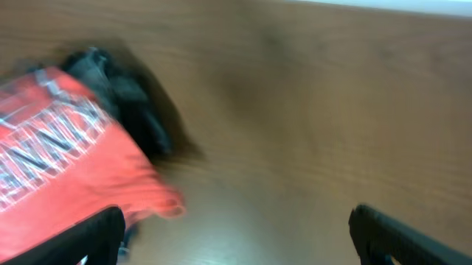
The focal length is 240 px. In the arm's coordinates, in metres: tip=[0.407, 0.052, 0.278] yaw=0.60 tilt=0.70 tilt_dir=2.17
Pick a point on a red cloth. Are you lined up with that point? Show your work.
Red cloth: pixel (76, 168)
Where the gripper would land if lowered straight down: (235, 198)
Offset right in the image ~ -0.160 m
Offset up in the image ~ 0.030 m
Image right, in the arm's axes = (cos(yaw), sin(yaw)) = (cos(0.60), sin(0.60)) = (0.825, 0.565)
Image up, in the arm's axes = (-sin(yaw), cos(yaw)) = (-0.565, 0.825)
Move = offset right * image right + offset up * image up = -0.160 * (0.825, 0.565) + 0.030 * (-0.565, 0.825) = (-0.149, -0.066) m
New position = tip + move = (0.407, 0.052) + (-0.149, -0.066) = (0.258, -0.014) m
Distance to move = sqrt((-0.149)**2 + (-0.066)**2) = 0.163 m
Lined up (within 0.02 m)? 0.163 >= 0.02, so no
